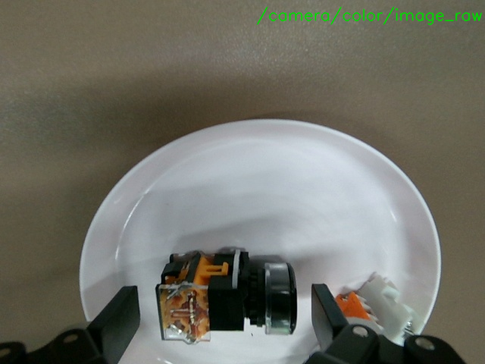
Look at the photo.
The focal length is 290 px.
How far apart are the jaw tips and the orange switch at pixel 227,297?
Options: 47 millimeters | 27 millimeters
27 millimeters
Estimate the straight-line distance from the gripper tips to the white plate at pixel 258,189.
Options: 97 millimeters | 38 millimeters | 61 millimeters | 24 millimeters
61 millimeters
